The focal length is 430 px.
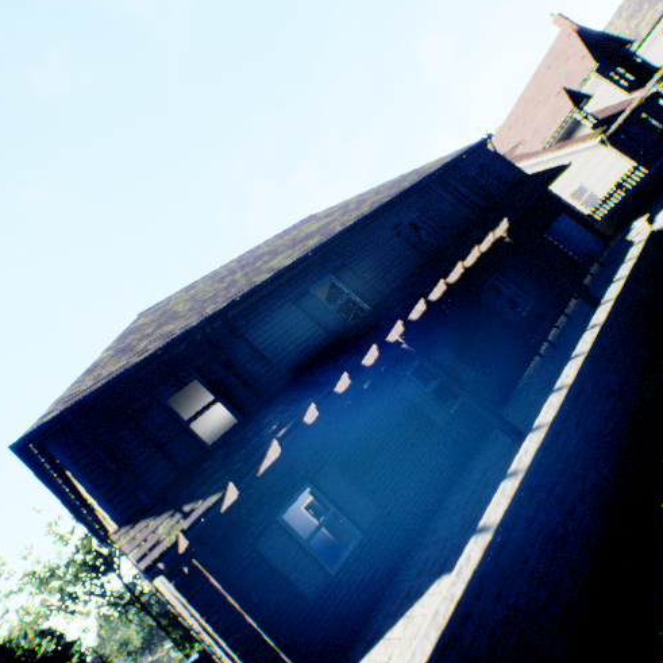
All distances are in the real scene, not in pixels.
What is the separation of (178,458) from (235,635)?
11.0 feet

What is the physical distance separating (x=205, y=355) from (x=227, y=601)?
16.9 feet

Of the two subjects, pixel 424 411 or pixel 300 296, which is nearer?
pixel 424 411

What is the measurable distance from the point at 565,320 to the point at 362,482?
8.57 metres

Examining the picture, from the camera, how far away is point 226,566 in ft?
25.5

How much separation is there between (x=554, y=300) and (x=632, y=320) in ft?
28.6

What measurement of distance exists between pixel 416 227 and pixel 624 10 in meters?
48.4

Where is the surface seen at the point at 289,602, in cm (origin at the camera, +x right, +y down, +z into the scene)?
(-78, 502, 772)

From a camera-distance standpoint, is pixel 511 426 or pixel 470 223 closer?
pixel 511 426

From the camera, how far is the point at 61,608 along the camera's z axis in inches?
1668

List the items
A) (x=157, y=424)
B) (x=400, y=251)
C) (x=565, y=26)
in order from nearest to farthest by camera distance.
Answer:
(x=157, y=424) < (x=400, y=251) < (x=565, y=26)

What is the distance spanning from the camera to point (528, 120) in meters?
36.6

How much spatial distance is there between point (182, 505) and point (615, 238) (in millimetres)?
18457

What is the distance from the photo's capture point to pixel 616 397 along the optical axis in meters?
5.83

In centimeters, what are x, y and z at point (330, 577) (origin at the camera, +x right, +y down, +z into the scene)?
(-3, 476, 812)

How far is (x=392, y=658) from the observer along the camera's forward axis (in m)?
5.83

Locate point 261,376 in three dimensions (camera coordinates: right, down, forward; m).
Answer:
(-1.68, 1.08, 10.25)

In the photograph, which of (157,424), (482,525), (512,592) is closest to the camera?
(512,592)

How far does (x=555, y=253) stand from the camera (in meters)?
16.8

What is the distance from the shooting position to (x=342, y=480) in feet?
30.5

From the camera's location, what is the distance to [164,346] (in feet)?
31.2

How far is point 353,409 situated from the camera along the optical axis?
34.0 feet

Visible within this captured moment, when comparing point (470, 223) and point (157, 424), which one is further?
point (470, 223)
